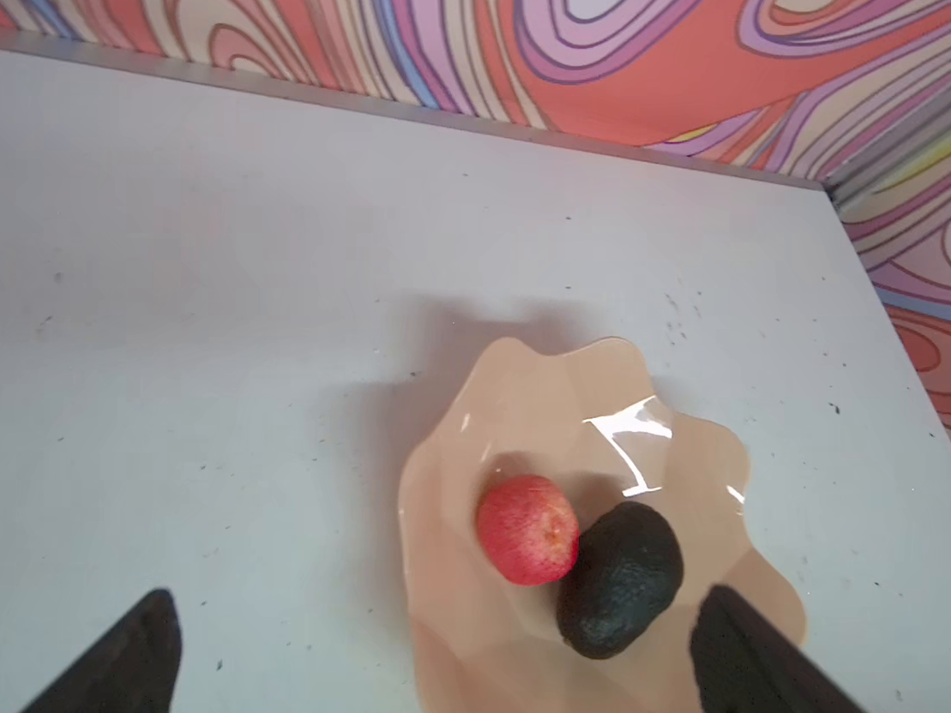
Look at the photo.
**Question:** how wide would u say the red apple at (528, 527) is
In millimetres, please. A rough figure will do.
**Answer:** Roughly 58 millimeters

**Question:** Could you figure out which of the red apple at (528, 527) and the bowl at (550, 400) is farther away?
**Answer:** The bowl

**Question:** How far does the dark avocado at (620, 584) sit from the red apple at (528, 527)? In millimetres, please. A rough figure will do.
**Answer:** Roughly 58 millimeters

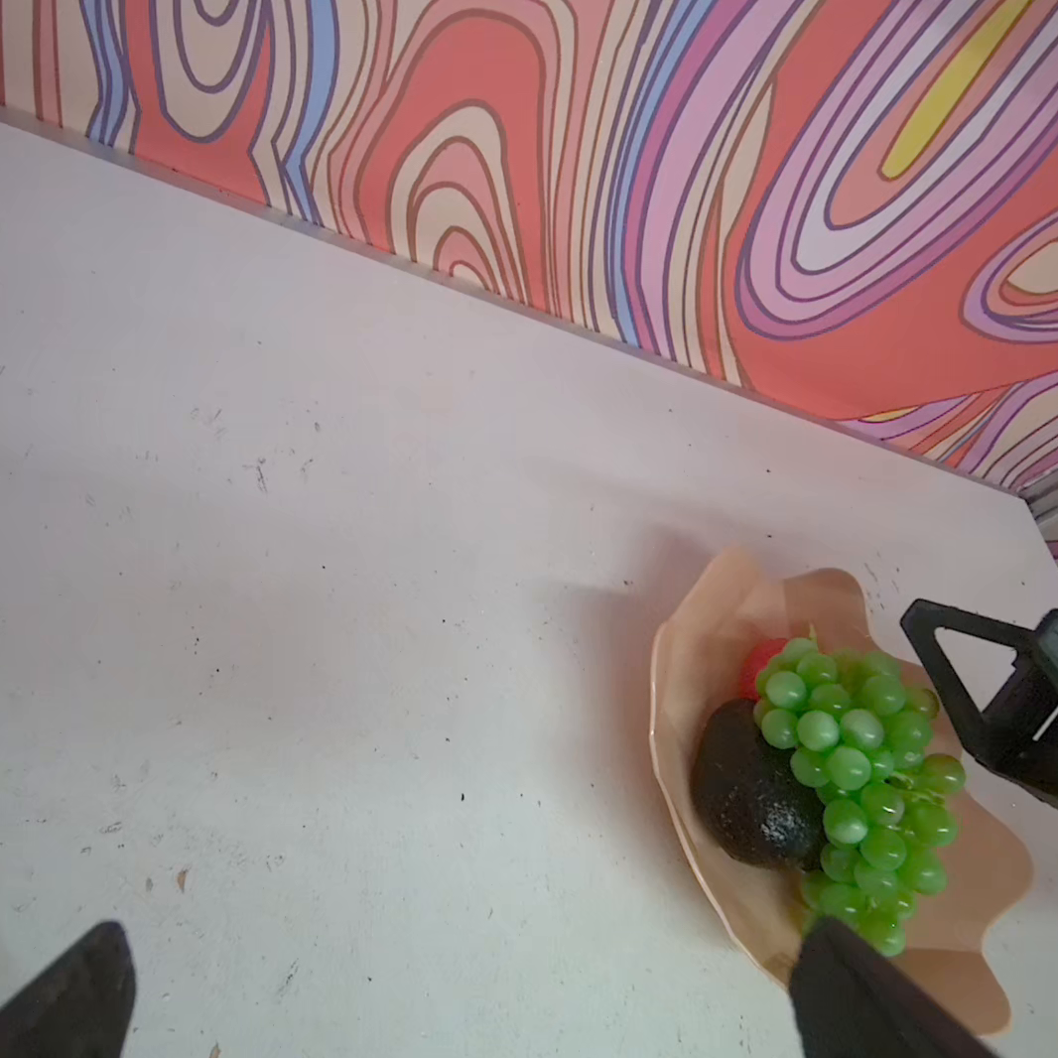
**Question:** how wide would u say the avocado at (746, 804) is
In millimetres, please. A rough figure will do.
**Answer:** Roughly 52 millimeters

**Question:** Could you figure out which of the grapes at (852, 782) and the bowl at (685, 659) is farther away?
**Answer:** The bowl

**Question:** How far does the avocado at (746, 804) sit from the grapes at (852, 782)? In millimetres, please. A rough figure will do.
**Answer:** Roughly 49 millimeters

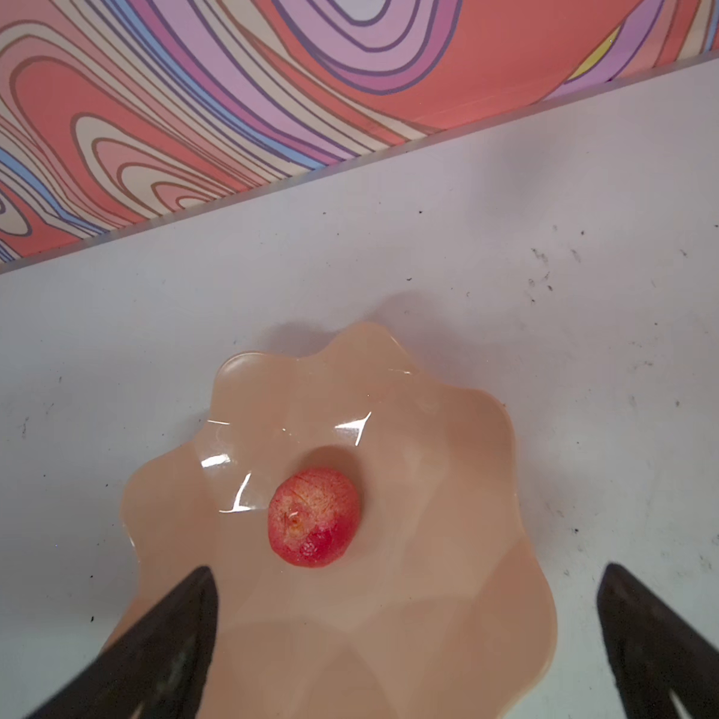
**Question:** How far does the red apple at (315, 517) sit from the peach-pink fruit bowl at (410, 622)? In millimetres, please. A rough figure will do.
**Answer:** Roughly 79 millimeters

